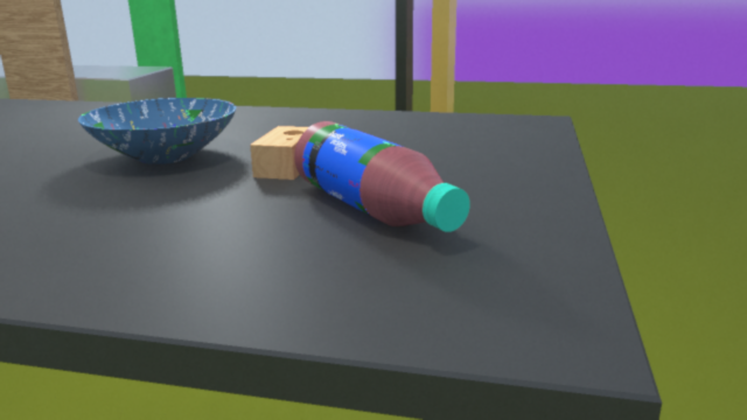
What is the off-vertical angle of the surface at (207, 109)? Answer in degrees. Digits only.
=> 35
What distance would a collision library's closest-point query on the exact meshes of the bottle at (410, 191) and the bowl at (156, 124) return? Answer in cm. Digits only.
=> 11
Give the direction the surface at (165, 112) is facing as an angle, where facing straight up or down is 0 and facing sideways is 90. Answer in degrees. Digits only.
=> 50
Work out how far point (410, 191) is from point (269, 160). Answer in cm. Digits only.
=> 19
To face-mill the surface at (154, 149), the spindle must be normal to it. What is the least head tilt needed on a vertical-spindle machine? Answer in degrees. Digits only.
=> 41
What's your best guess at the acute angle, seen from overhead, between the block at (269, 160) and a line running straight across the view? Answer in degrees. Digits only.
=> 78
